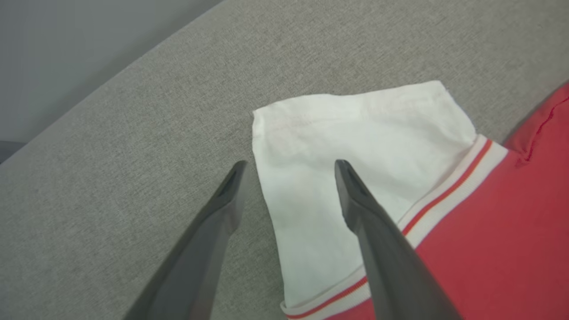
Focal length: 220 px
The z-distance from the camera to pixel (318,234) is 13.0 centimeters.
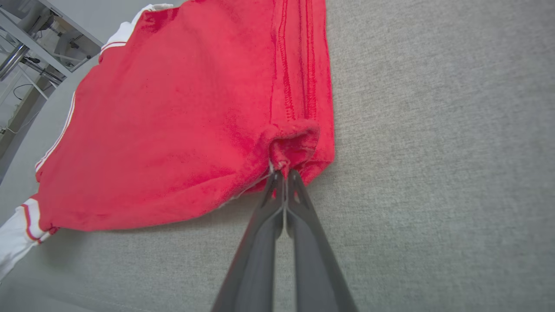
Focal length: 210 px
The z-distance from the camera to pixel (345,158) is 13.4 centimeters.
